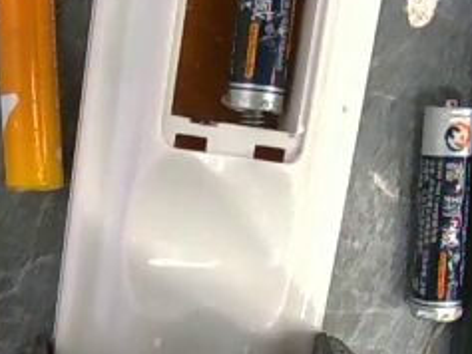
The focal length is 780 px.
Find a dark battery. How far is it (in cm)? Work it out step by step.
Pixel: (443, 207)
Opposite edges: (434, 319), (450, 108)
Size in the image = sqrt((450 - 434)^2 + (319 - 108)^2) = 212 px
True size: about 4.1 cm
Distance = focal length * true size / size in the image = 780 * 4.1 / 212 = 15.1 cm
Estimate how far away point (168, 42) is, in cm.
12.6
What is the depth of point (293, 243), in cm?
13.7
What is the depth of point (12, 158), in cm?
13.8
